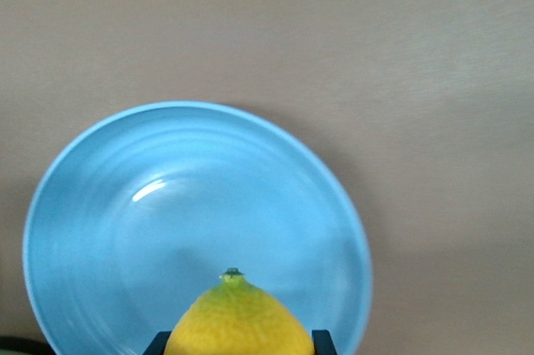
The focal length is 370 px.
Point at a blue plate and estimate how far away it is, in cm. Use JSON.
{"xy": [172, 193], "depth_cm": 21.4}
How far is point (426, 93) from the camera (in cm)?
19.3
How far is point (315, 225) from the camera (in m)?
0.204
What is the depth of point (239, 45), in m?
0.197
